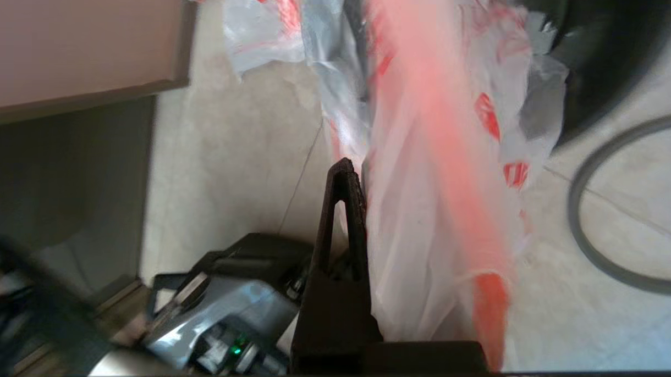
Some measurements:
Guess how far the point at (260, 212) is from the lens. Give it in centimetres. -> From the viewpoint of this photo, the point at (260, 212) is 77.4 cm away.
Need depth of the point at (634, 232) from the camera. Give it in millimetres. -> The camera sees the point at (634, 232) at a depth of 497 mm.
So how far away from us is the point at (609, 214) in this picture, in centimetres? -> The point at (609, 214) appears at a camera distance of 50.2 cm.
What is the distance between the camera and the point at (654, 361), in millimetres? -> The camera sees the point at (654, 361) at a depth of 553 mm.
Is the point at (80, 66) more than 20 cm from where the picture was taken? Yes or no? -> Yes
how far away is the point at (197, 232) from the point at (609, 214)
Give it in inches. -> Going straight from the point at (609, 214) to the point at (197, 232) covers 32.9 in.
